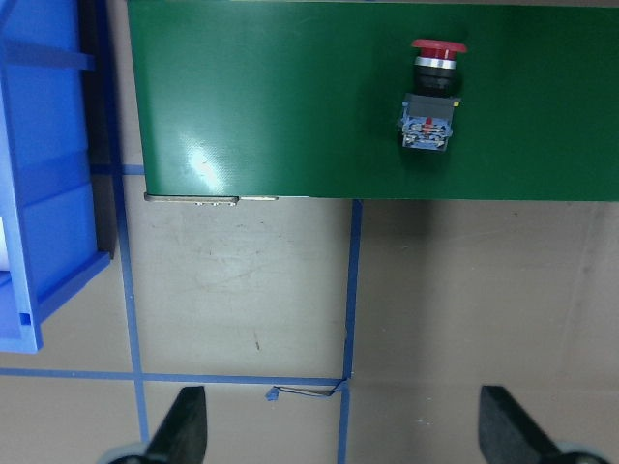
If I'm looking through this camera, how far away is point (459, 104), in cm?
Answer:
I'd say 35.6 cm.
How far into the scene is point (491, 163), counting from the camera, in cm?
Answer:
37.0 cm from the camera.
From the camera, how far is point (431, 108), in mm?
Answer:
The camera is 342 mm from point (431, 108).
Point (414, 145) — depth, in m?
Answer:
Around 0.353 m.
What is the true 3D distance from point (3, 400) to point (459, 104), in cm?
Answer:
That's roughly 59.6 cm.
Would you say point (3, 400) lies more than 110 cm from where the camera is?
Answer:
nope
